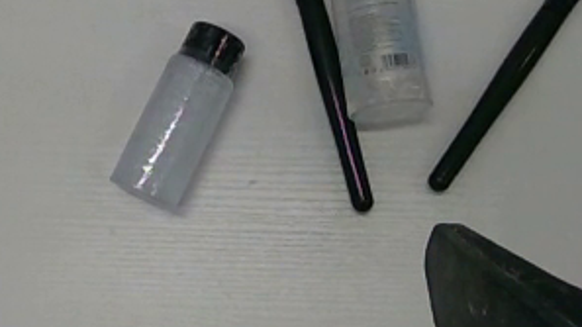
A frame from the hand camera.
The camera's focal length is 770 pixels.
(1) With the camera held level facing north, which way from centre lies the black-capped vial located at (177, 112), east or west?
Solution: west
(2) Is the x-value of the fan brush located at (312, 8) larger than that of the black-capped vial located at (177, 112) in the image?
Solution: yes
